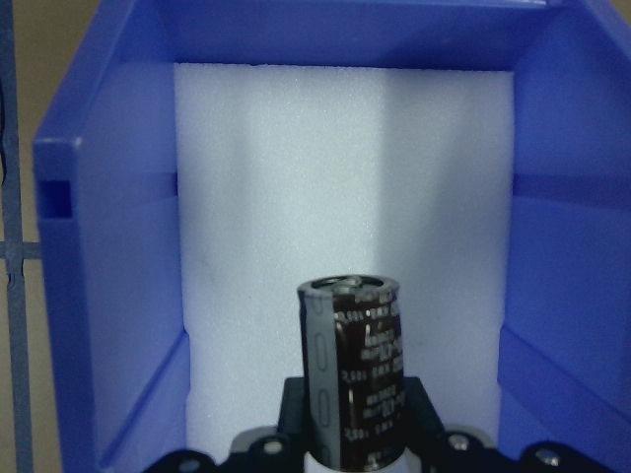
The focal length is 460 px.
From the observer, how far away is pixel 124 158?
16.4 cm

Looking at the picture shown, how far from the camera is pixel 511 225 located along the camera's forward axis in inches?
10.04

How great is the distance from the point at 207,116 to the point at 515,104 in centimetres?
16.4

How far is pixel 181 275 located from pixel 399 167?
13.2cm

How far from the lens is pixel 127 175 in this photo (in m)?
0.166

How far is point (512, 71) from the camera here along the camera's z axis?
0.245 meters

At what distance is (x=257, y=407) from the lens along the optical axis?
0.845 ft

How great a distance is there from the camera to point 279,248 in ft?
0.818

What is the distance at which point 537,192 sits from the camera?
9.04 inches

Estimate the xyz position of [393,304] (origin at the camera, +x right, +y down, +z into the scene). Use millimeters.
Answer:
(21, 21, 133)

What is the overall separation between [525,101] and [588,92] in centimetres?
4.7

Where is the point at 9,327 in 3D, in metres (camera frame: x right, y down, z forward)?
(-0.182, 0.055, 0.264)

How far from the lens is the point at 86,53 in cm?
14.8

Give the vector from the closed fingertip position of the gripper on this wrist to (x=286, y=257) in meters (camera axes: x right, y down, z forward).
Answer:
(-0.030, -0.047, 0.091)

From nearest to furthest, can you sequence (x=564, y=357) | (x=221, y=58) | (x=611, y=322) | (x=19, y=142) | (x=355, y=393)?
(x=355, y=393)
(x=611, y=322)
(x=564, y=357)
(x=221, y=58)
(x=19, y=142)

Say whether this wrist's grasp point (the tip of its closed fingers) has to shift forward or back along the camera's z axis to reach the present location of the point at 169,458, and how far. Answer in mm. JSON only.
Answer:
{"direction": "back", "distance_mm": 54}

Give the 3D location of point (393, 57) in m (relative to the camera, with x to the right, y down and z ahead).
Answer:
(0.037, -0.090, 0.233)

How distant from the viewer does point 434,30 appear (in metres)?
0.213

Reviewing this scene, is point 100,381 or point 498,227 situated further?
point 498,227

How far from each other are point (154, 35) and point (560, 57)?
0.179 meters

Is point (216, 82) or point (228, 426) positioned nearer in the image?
point (216, 82)

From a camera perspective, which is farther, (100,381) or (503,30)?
(503,30)

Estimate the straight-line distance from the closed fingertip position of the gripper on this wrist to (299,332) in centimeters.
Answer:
9.8

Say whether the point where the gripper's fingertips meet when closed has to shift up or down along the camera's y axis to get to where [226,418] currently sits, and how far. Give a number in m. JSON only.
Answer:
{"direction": "down", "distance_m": 0.044}

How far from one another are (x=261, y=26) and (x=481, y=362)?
0.713 ft

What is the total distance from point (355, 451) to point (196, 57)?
19.4 cm

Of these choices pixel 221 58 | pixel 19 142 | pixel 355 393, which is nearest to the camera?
pixel 355 393
